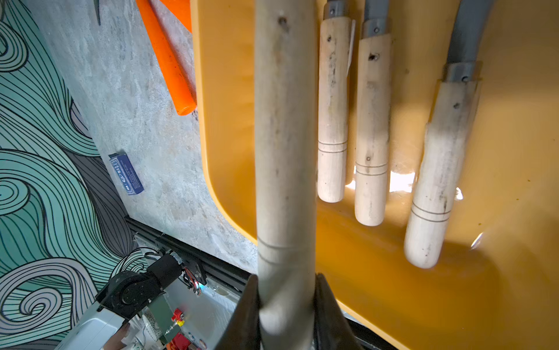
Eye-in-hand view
which is nearer, the point at column 391, row 264 or the point at column 470, row 125
the point at column 470, row 125
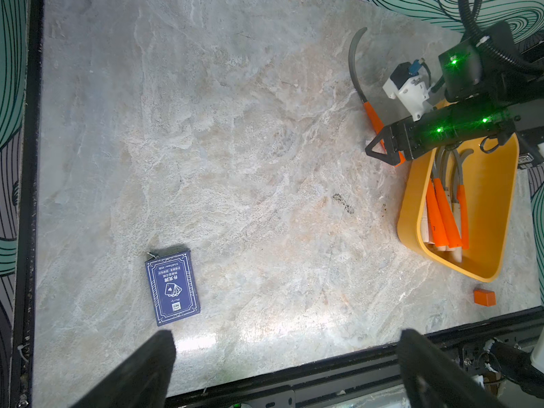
which is nearer, the point at column 142, row 354 or the point at column 351, row 270
the point at column 142, row 354
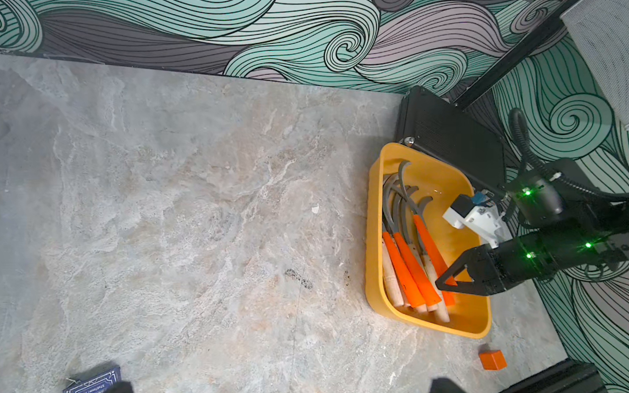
which is nearer, the point at column 91, row 53 or the point at column 54, row 287
the point at column 54, row 287
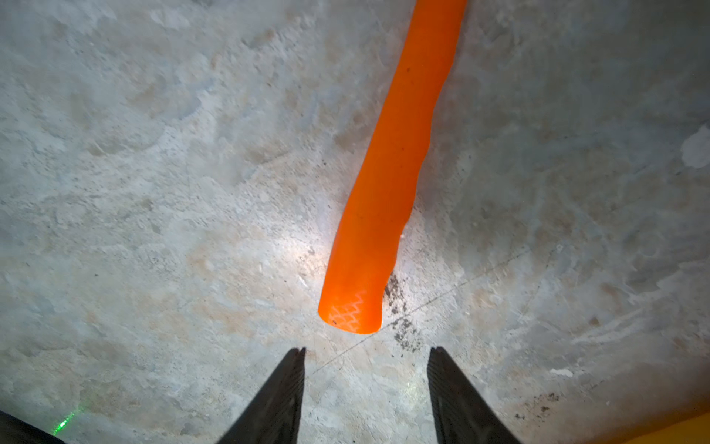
which is nearer, the point at column 568, row 209 or the point at column 75, row 363
the point at column 568, row 209
